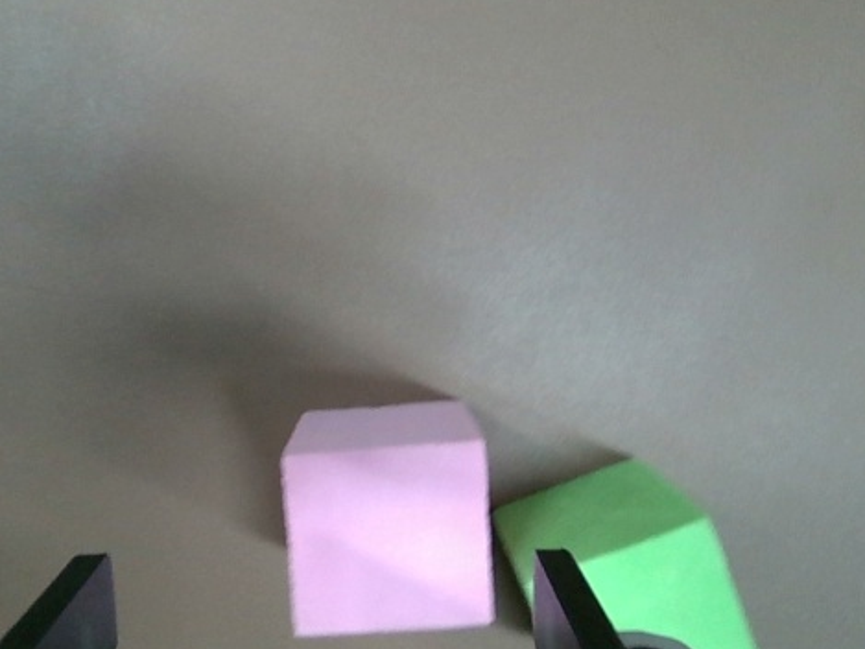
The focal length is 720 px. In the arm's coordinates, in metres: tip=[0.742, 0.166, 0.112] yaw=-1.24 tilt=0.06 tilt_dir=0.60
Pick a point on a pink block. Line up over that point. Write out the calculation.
Pink block: at (388, 482)
Where the gripper would land: (339, 485)
Error right in the picture ≈ 0.015 m
Error up in the picture ≈ 0.001 m
Picture right, in the arm's axes = (cos(yaw), sin(yaw)) = (cos(-1.24), sin(-1.24)) = (0.325, -0.946)
Picture up, in the arm's axes = (-sin(yaw), cos(yaw)) = (0.946, 0.325)
Move = error right * picture right + error up * picture up = 0.015 * (0.325, -0.946) + 0.001 * (0.946, 0.325) = (0.006, -0.014) m
New position = tip + move = (0.742, 0.166) + (0.006, -0.014) = (0.748, 0.152) m
Length of the move = sqrt(0.006^2 + (-0.014)^2) = 0.015 m
Lined up before moving (within 0.02 m)? 0.015 < 0.02, so yes
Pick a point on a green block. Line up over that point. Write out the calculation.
Green block: at (650, 555)
Where the gripper would land: (339, 485)
Error right in the picture ≈ 0.097 m
Error up in the picture ≈ -0.025 m
Picture right, in the arm's axes = (cos(yaw), sin(yaw)) = (cos(-1.24), sin(-1.24)) = (0.325, -0.946)
Picture up, in the arm's axes = (-sin(yaw), cos(yaw)) = (0.946, 0.325)
Move = error right * picture right + error up * picture up = 0.097 * (0.325, -0.946) + (-0.025) * (0.946, 0.325) = (0.008, -0.100) m
New position = tip + move = (0.742, 0.166) + (0.008, -0.100) = (0.750, 0.066) m
Length of the move = sqrt(0.008^2 + (-0.100)^2) = 0.100 m
Lined up before moving (within 0.02 m)? 0.100 >= 0.02, so no
